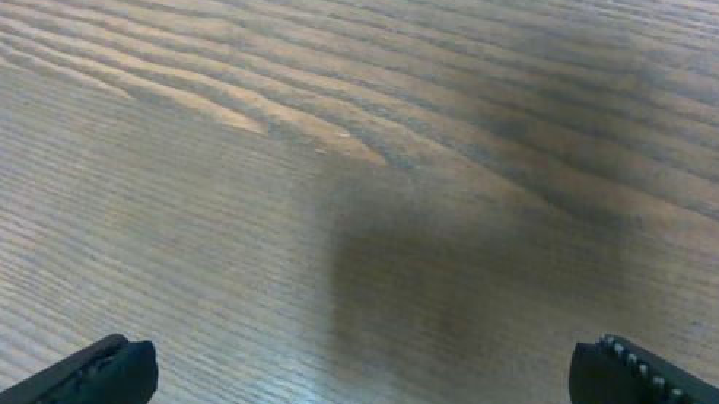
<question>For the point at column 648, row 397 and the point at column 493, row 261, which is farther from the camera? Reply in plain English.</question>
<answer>Between the point at column 493, row 261 and the point at column 648, row 397, the one that lies farther from the camera is the point at column 493, row 261.</answer>
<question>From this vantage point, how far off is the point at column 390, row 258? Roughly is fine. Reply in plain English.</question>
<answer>The distance from the camera to the point at column 390, row 258 is 19 cm.</answer>
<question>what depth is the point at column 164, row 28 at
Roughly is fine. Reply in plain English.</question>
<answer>The depth of the point at column 164, row 28 is 25 cm.</answer>
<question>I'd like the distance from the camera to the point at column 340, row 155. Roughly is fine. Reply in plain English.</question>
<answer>Relative to the camera, the point at column 340, row 155 sits at a depth of 21 cm.</answer>
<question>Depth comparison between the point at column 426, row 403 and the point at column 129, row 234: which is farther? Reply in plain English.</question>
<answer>Of the pair the point at column 426, row 403 and the point at column 129, row 234, the one farther out is the point at column 129, row 234.</answer>
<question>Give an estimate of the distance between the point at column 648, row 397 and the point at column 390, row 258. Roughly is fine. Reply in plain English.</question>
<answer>As the crow flies, the point at column 648, row 397 to the point at column 390, row 258 is 13 cm.</answer>
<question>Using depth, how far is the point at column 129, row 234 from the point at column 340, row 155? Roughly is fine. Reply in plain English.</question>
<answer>Measured in 3D, the distance from the point at column 129, row 234 to the point at column 340, row 155 is 10 cm.</answer>
